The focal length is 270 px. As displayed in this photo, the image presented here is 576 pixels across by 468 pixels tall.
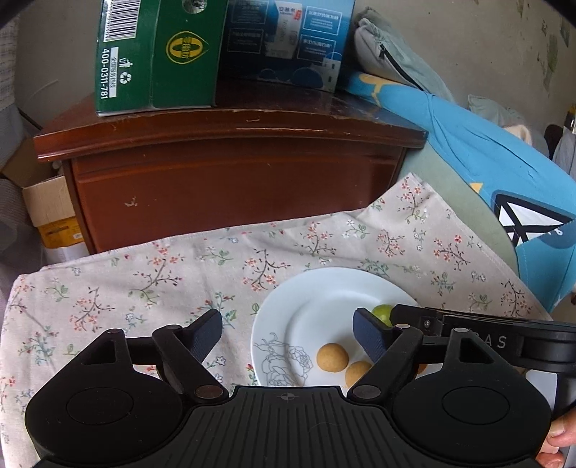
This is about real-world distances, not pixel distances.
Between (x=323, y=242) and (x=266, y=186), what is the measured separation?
11.2 cm

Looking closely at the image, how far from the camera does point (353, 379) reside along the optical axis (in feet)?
0.67

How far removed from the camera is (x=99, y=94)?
0.17 m

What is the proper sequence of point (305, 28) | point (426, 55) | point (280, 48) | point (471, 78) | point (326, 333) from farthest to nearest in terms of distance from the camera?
point (471, 78) → point (426, 55) → point (280, 48) → point (305, 28) → point (326, 333)

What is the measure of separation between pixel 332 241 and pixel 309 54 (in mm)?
349

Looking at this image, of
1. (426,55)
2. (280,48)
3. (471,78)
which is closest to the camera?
(280,48)

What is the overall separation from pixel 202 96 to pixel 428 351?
248 millimetres

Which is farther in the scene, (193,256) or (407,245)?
(407,245)

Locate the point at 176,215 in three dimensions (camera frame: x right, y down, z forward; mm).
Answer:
(-131, -39, 293)

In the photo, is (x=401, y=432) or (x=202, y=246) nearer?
(x=401, y=432)

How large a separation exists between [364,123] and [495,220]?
209 millimetres

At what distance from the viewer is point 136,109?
18.9 cm

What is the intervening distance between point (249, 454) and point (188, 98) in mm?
250

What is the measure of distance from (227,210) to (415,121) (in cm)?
32.2

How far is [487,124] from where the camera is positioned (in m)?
0.26

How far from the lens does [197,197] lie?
28.9 centimetres

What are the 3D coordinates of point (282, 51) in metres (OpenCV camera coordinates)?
(-0.011, -0.362, 0.398)

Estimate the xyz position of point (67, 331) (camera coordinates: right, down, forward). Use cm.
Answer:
(-22.9, 8.5, 19.8)

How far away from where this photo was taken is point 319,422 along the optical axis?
0.05 meters

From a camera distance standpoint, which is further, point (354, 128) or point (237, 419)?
point (354, 128)

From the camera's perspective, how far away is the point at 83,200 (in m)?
0.23

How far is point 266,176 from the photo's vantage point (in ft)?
1.02

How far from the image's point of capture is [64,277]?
23.7 centimetres
